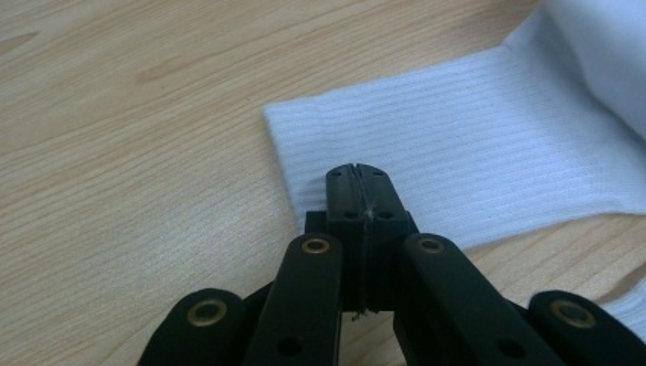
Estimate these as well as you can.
Prompt: The cuff near (474, 160) — depth?
Response: 11.9 centimeters

Prompt: quick q: the surface at (60, 345) farther from cam than the surface at (139, 159)? True or false?
Response: false

Prompt: Now find how far the surface at (139, 159) is from the cuff near (474, 160).
Response: 12.6 centimeters

